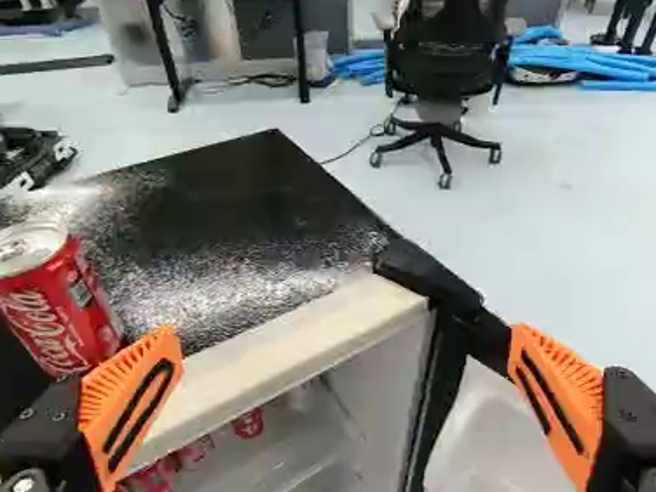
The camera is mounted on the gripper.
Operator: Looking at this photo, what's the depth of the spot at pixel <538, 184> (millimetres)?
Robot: 1937 millimetres
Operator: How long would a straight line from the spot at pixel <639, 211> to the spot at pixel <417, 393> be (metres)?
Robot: 1.836 metres
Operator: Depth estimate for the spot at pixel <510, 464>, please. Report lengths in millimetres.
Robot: 345 millimetres
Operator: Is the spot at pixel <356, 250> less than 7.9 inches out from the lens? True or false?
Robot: false
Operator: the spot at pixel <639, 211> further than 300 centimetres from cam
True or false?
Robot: false
